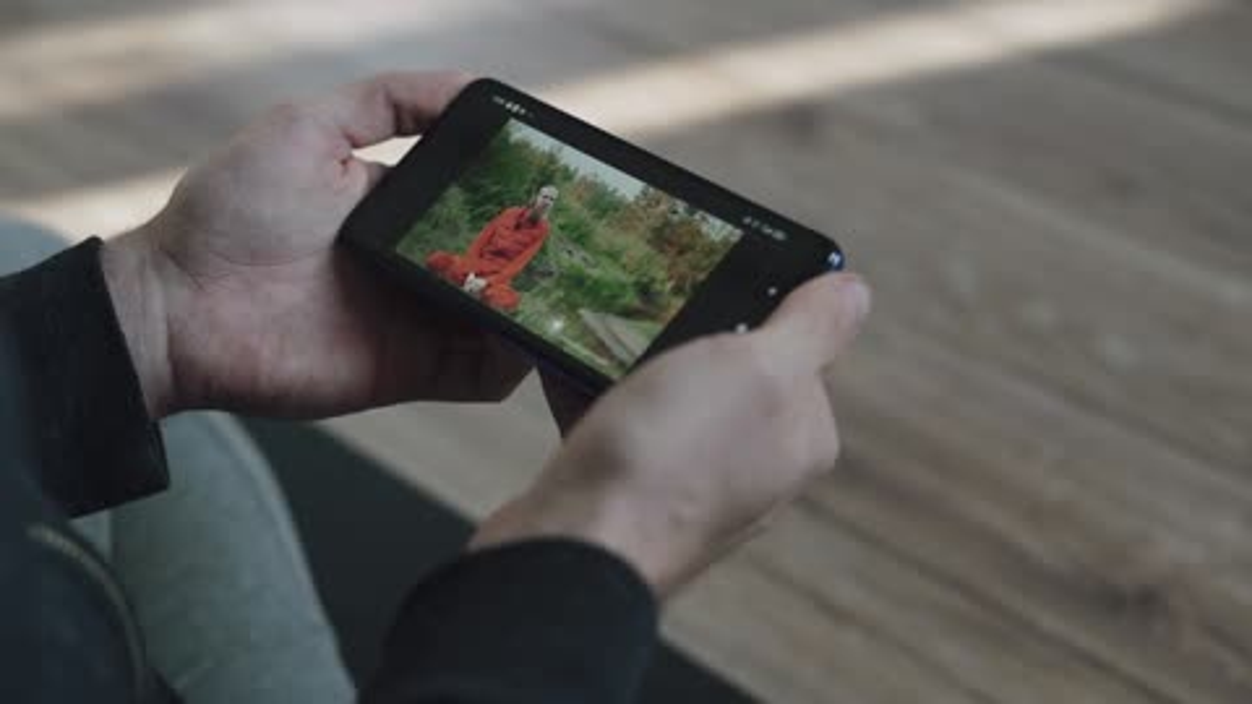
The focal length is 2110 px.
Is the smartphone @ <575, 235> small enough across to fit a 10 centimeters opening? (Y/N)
Y
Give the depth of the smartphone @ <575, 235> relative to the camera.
Approximately 73 centimeters.
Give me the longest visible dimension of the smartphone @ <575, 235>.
Somewhere around 16 centimeters.
